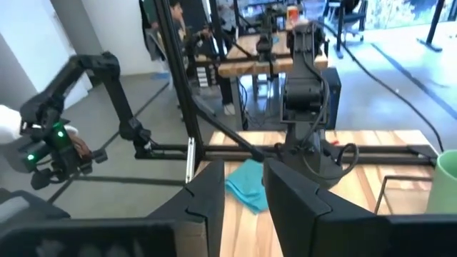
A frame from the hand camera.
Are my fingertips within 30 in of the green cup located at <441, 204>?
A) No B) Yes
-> B)
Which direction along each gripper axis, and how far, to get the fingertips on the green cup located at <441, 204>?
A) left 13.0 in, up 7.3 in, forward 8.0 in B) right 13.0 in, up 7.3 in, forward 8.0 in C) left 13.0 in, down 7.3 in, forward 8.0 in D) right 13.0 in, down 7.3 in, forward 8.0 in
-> D)
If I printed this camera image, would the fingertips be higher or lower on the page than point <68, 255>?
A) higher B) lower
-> A)
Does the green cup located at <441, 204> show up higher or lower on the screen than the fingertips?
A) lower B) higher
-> A)
